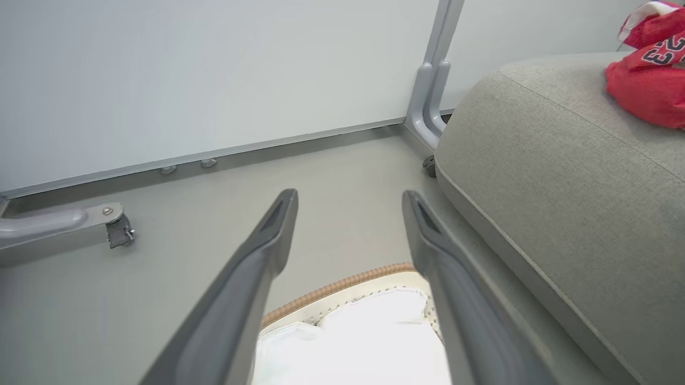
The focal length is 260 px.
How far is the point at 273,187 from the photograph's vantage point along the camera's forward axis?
2.062 ft

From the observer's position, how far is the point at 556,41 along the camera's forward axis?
2.712 ft

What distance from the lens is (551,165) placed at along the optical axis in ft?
1.17

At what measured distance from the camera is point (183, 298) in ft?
1.43

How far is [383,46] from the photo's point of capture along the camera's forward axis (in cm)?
59.1

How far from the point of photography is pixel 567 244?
1.160 feet

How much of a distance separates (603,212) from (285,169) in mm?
601

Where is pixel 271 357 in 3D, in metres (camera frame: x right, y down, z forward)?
(-0.084, 0.206, 0.299)

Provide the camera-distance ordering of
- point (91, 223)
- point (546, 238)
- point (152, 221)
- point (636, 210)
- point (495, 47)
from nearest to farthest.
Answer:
point (636, 210) < point (546, 238) < point (91, 223) < point (152, 221) < point (495, 47)

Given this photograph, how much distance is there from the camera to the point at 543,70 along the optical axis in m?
0.41

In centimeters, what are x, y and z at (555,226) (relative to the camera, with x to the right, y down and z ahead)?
(30.2, 6.4, 36.5)

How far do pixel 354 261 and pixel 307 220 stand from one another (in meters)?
0.14

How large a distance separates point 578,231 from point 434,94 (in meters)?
0.52

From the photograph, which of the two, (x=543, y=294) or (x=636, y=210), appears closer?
(x=636, y=210)

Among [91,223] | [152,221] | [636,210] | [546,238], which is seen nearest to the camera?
[636,210]

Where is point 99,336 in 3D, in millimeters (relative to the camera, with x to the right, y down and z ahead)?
(-382, 242, 380)

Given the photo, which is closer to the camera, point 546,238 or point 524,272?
point 546,238

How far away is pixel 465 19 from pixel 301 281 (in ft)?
2.35

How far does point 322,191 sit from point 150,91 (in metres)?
0.39

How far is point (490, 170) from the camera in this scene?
0.44m

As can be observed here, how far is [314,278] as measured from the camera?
18.97 inches

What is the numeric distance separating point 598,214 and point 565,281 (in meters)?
0.12

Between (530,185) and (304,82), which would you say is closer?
(530,185)
